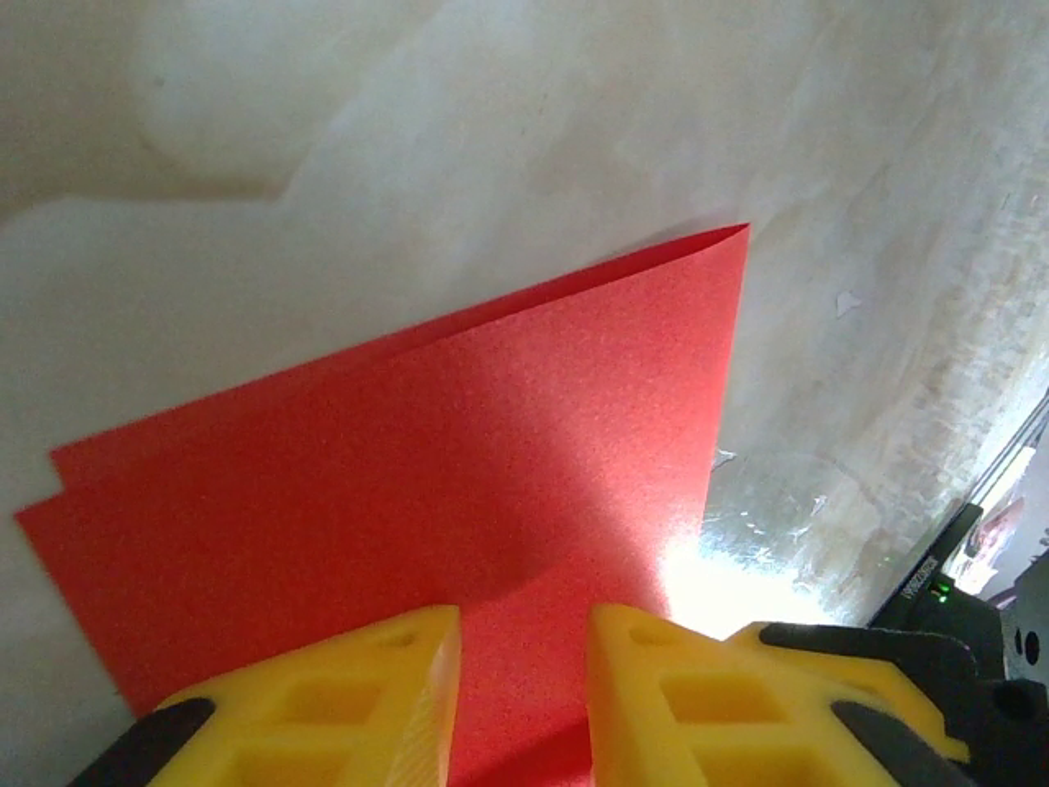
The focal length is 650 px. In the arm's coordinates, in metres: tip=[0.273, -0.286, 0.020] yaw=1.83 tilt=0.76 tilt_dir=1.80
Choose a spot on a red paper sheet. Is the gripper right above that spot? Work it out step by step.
Red paper sheet: at (512, 468)
Where the gripper would land: (492, 612)
Gap right in the image ≈ 0.004 m
Gap up in the image ≈ 0.025 m
Image right, in the arm's axes = (cos(yaw), sin(yaw)) = (cos(1.83), sin(1.83)) = (-0.256, 0.967)
Image up, in the arm's axes = (-sin(yaw), cos(yaw)) = (-0.967, -0.256)
Move = gap right × image right + gap up × image up = 0.004 × (-0.256, 0.967) + 0.025 × (-0.967, -0.256) = (-0.025, -0.003) m
Target = tip + move = (0.273, -0.286) + (-0.025, -0.003) = (0.248, -0.289) m
Length of the move = √((-0.025)² + (-0.003)²) = 0.025 m
Lined up (within 0.02 m)? 0.025 ≥ 0.02, so no
